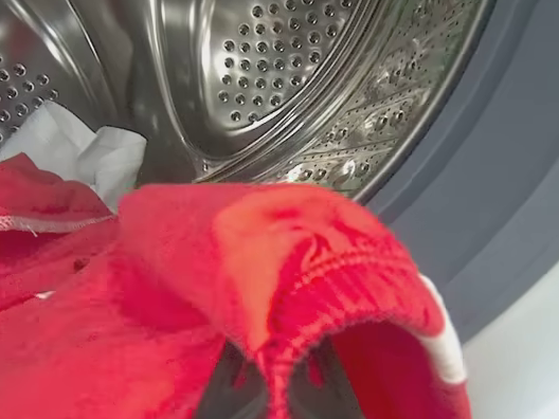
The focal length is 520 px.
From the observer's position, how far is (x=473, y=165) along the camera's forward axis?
15.8 centimetres

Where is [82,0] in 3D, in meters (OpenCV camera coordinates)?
(-0.151, -0.160, 0.398)

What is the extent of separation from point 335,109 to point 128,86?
179 mm

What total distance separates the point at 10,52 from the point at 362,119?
0.941 ft

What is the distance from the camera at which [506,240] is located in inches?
5.46

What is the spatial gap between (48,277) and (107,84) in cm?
27.1

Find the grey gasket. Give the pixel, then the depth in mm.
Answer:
[552, 132], 131 mm

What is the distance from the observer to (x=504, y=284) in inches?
5.60

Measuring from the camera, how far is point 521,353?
169mm

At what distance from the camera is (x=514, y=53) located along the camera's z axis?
0.15 metres

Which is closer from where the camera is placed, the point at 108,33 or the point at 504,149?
the point at 504,149

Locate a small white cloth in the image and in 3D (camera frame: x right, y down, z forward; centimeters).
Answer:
[75, 148], at (-14.1, -4.2, 36.0)

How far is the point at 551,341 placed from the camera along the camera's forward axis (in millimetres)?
168

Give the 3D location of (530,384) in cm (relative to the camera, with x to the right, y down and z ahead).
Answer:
(8.9, 6.2, 17.8)

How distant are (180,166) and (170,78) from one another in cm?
8.2

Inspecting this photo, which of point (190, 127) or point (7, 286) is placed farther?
point (190, 127)

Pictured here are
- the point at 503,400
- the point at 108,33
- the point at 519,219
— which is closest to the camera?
the point at 519,219

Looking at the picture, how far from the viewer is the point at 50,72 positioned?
1.379ft

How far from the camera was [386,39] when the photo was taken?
17.07 inches
